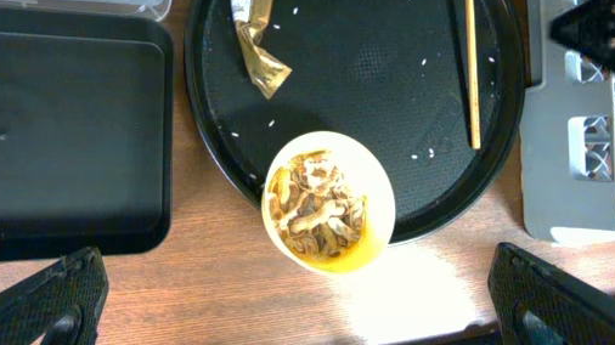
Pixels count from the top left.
Input: Tell me whether the shallow black tray at (34, 126) is left or right of the end effector.
Output: left
Input: How far must I push the gripper forward so the fingertips line up with the shallow black tray at (34, 126), in inches?
Output: 8.7
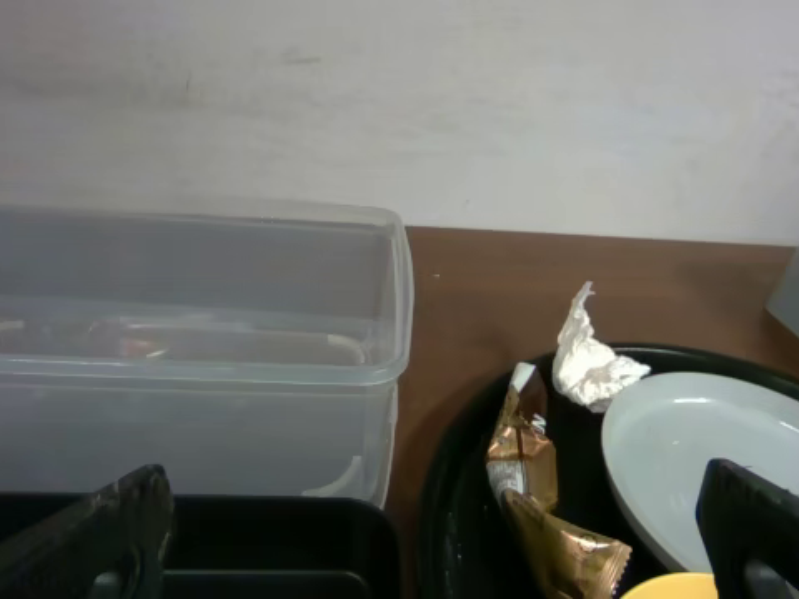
Input: Tell me whether the tub at (157, 340) is left or right of the end effector.
Output: left
Input: How far must I push the gripper forward so the fingertips line up with the tub at (157, 340), in inches?
Output: 10.5
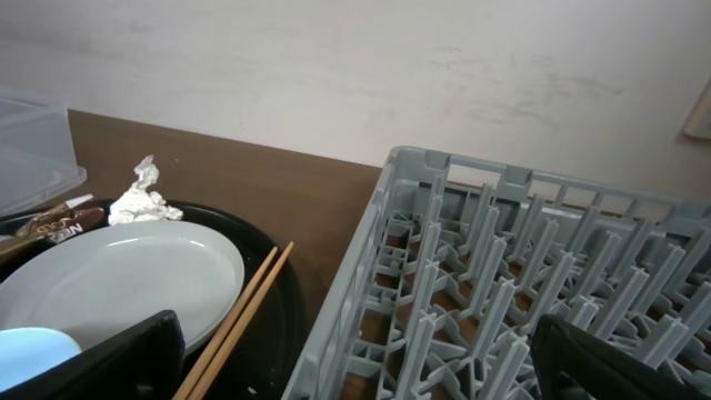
Input: Tell me whether the chopsticks at (240, 317) is left or right of the end effector.
Output: left
Input: How far must I push the gripper forward so the fingertips line up with the chopsticks at (240, 317), in inches?
Output: 5.9
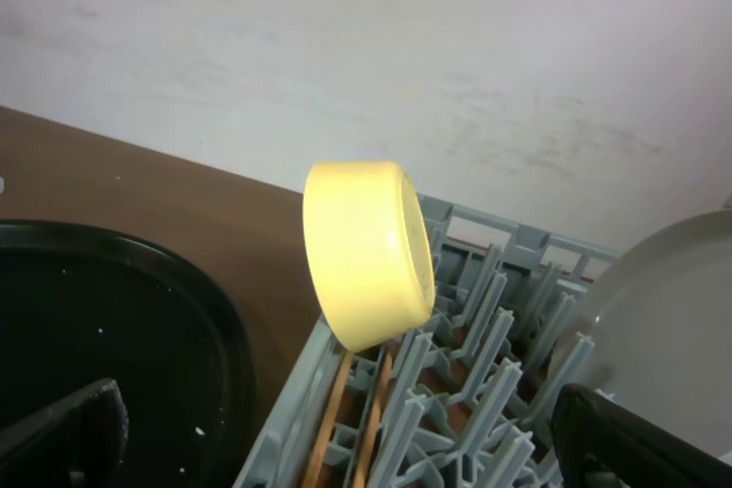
Input: Tell me whether the bowl at (369, 251) is left or right of the end effector.
Output: right
Input: How far must I push the gripper forward so the fingertips line up with the bowl at (369, 251), in inches?
Output: 4.3
